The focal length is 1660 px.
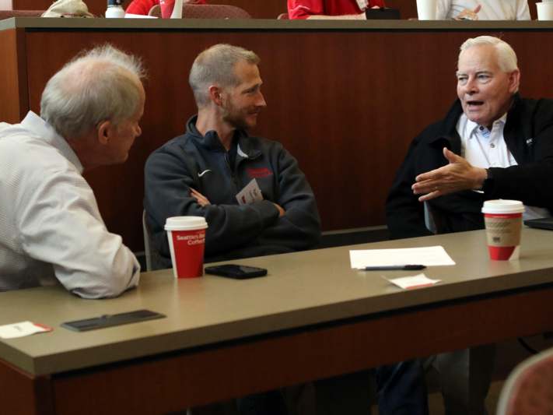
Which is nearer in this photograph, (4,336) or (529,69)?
(4,336)

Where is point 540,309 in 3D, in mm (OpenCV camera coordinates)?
(589, 228, 3713)

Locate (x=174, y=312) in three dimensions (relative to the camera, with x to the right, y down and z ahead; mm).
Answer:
(-189, 195, 3090)

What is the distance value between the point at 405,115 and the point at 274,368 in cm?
366

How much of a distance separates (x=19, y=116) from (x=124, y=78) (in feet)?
4.34

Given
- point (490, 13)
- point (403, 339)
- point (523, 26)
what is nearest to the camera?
point (403, 339)

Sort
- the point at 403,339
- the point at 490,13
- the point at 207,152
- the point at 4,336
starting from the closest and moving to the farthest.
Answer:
1. the point at 4,336
2. the point at 403,339
3. the point at 207,152
4. the point at 490,13

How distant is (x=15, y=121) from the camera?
5224mm

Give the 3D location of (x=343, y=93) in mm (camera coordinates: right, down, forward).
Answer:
(256, -437, 6359)

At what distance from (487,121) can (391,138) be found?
623mm

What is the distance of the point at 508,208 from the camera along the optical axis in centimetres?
384

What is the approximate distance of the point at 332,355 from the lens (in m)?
3.18

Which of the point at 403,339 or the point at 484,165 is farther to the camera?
the point at 484,165

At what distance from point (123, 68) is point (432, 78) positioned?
287 centimetres

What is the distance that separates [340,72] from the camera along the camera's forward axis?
6.33 meters

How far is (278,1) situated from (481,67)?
6141 millimetres

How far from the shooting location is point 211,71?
5639mm

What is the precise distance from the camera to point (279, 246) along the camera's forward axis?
5254 millimetres

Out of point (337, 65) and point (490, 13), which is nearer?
point (337, 65)

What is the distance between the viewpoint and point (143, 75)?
18.2 ft

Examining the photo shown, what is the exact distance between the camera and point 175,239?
3736 millimetres

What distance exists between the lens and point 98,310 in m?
3.21

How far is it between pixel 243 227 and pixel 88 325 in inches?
83.9
